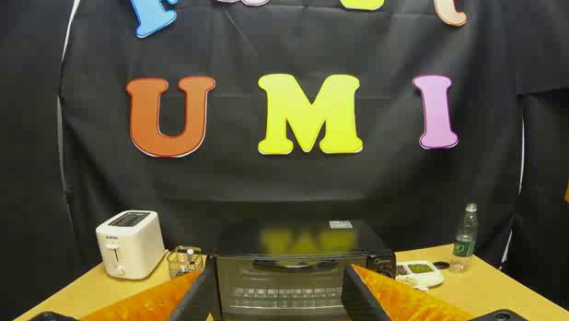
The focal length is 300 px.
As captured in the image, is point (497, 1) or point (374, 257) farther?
point (497, 1)

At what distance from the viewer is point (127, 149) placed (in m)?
0.841

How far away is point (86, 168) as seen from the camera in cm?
82.7

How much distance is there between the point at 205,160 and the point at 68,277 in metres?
0.717

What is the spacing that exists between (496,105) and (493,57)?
0.693 ft

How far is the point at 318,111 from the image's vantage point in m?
0.871

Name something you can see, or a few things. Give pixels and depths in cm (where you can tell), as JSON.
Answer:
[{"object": "closed electric oven", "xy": [301, 271], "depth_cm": 43.1}, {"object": "white toaster", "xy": [129, 244], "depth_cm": 56.8}, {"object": "small wire basket", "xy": [185, 260]}, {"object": "bottle", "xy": [464, 237], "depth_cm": 57.6}]

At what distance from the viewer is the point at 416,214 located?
873mm

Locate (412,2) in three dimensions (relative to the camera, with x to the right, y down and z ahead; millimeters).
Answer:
(480, -660, 872)

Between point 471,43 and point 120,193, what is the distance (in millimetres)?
1366

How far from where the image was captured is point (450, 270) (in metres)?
0.602

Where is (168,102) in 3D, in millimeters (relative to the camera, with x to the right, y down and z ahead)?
(-367, -202, 856)

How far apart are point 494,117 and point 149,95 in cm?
118.3

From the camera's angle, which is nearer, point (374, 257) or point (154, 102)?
point (374, 257)

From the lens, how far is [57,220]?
2.459ft

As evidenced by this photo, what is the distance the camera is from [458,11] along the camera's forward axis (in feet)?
2.841

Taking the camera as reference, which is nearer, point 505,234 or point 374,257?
point 374,257

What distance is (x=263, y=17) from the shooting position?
86.6 cm
